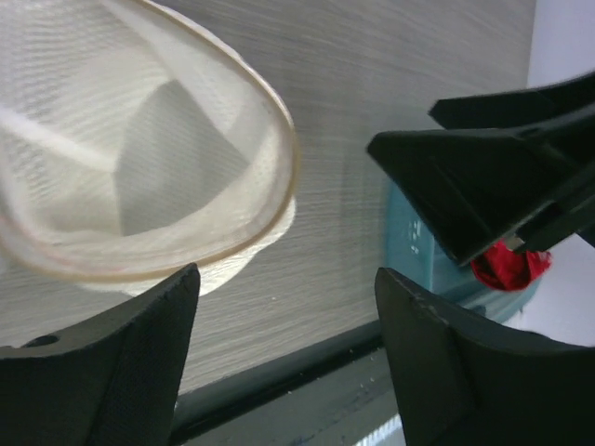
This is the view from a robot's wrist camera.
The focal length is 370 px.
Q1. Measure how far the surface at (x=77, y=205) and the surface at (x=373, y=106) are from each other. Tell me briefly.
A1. Close to 28.2 centimetres.

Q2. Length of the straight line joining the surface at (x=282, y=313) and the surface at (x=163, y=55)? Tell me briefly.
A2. Just about 22.2 centimetres.

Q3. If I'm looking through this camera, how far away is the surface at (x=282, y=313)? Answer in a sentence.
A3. Its depth is about 32.6 centimetres.

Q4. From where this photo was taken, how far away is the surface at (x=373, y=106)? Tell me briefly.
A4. Depth: 37.0 centimetres.

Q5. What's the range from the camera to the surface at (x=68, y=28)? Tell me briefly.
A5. Roughly 19.9 centimetres.

